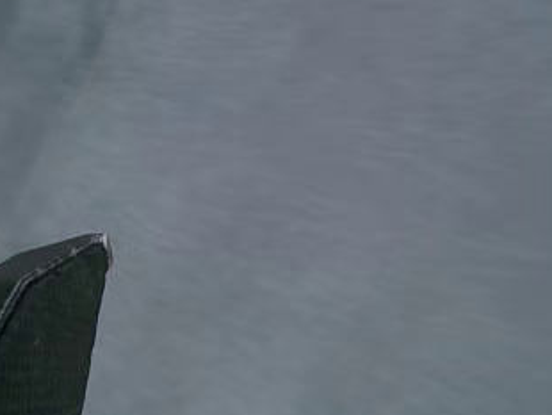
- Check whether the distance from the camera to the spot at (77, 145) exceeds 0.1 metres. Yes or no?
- Yes.
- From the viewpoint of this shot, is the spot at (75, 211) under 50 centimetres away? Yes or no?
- Yes.
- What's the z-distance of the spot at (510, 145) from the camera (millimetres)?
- 214 millimetres.
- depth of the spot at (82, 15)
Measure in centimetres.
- 25.0 centimetres.
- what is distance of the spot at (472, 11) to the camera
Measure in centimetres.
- 24.3 centimetres.
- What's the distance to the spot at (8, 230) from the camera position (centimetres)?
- 21.2 centimetres.
